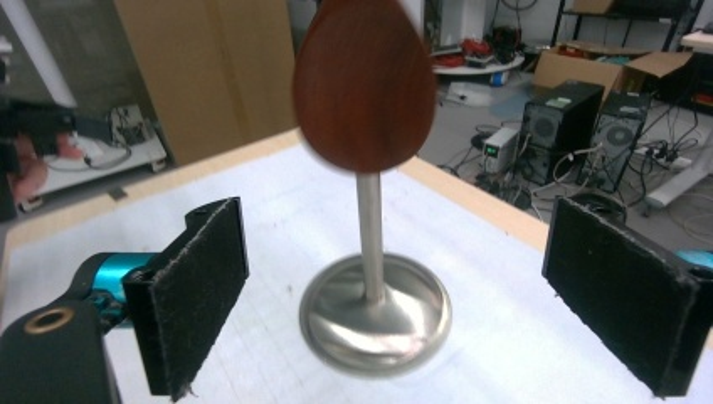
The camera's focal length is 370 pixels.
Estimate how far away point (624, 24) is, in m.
2.677
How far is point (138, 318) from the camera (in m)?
0.062
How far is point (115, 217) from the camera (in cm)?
52.6
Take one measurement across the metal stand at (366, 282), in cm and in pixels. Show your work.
Real span ≈ 12.9 cm
Endpoints: (300, 320), (405, 260)
Span in the image = √((405 - 300)² + (320 - 260)²) = 121 px
